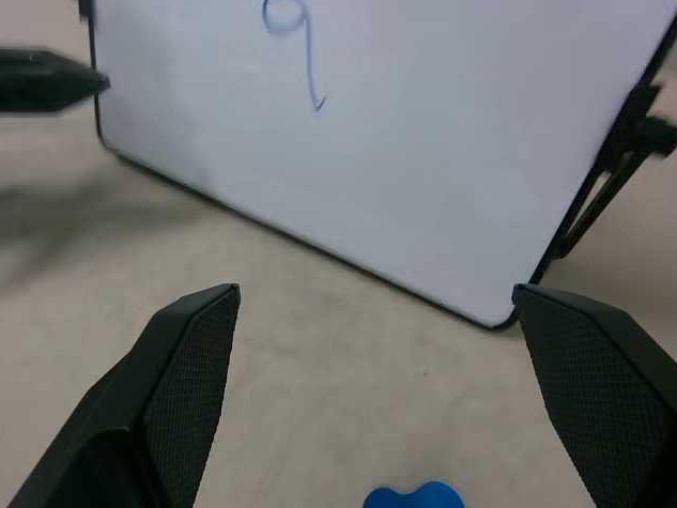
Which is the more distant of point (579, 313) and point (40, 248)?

Point (40, 248)

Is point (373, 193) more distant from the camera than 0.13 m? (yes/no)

Yes

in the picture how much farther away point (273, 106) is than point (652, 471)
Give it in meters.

0.168 m

